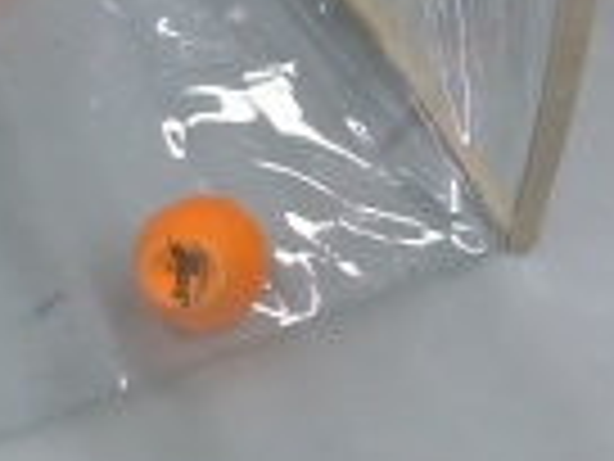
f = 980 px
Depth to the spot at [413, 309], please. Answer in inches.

12.8 in

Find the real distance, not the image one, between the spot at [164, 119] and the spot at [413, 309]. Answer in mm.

107 mm

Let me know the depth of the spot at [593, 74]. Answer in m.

0.392 m

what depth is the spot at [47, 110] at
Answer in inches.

13.2 in

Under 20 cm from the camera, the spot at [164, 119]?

nope

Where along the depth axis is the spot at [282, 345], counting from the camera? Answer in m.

0.311 m

